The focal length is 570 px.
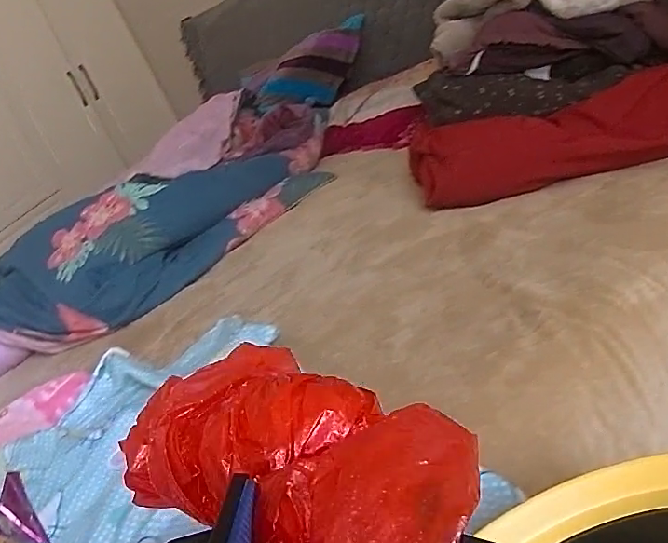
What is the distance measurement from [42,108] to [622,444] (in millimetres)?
3045

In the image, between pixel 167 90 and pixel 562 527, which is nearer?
pixel 562 527

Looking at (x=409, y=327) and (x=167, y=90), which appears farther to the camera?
(x=167, y=90)

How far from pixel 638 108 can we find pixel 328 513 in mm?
668

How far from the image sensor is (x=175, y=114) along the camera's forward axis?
3.121m

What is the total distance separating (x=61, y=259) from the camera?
1052 mm

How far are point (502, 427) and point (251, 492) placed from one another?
0.283 metres

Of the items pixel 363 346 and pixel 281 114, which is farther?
pixel 281 114

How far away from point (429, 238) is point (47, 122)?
2.667 m

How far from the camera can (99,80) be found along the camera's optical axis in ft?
9.302

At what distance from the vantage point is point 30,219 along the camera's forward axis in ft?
8.677

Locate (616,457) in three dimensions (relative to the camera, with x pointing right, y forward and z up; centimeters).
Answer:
(19.2, 33.8, -12.0)

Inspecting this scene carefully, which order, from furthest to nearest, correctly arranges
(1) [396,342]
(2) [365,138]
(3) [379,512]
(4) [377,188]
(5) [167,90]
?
(5) [167,90] → (2) [365,138] → (4) [377,188] → (1) [396,342] → (3) [379,512]

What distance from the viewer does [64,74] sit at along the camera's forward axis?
8.896 ft

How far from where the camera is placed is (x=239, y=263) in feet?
3.178

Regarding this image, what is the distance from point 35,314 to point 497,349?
92.7cm

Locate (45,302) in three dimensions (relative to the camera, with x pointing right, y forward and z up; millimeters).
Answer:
(-557, 1007, -45)

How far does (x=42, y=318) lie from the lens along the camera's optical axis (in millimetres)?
1007

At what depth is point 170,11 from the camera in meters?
2.590

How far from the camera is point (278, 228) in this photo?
1.039 meters

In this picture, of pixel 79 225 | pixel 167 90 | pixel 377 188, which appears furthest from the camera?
pixel 167 90

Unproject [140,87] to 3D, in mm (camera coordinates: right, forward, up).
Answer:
(-1077, 2988, 1065)

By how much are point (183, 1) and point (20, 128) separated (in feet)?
3.410
